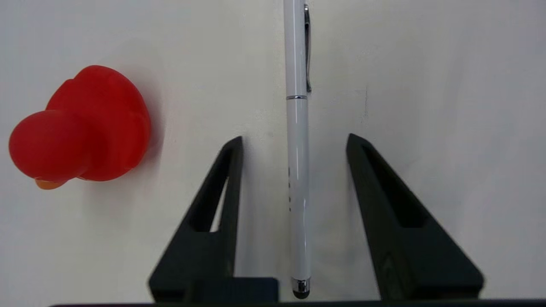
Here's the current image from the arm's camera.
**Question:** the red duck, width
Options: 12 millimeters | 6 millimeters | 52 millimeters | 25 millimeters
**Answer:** 52 millimeters

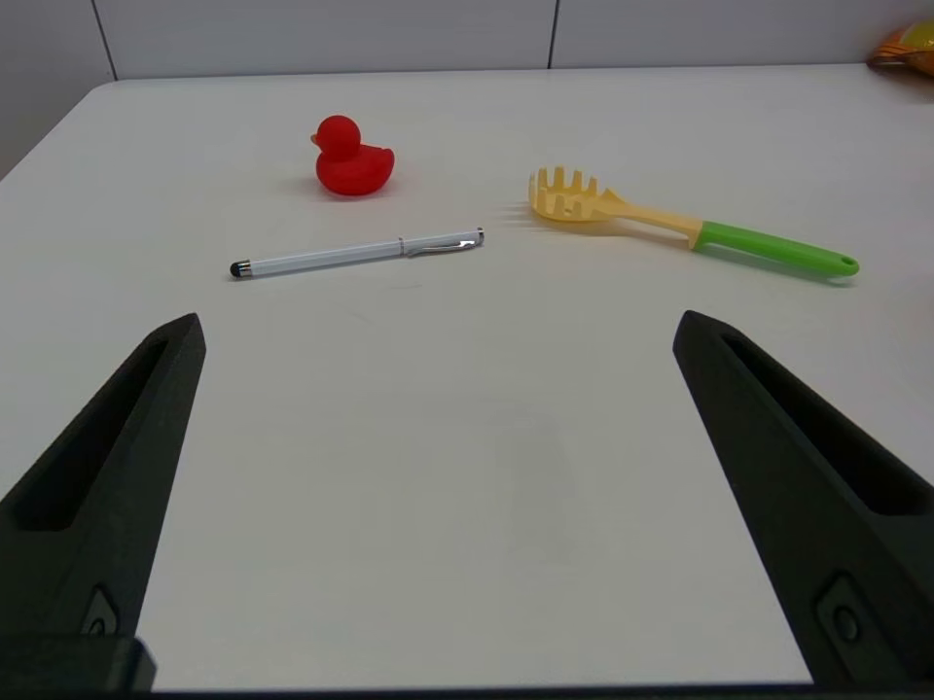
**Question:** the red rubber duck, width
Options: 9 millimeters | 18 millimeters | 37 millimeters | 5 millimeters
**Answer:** 37 millimeters

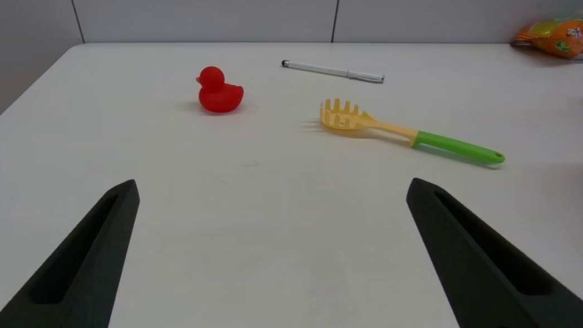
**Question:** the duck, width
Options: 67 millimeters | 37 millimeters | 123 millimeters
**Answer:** 37 millimeters

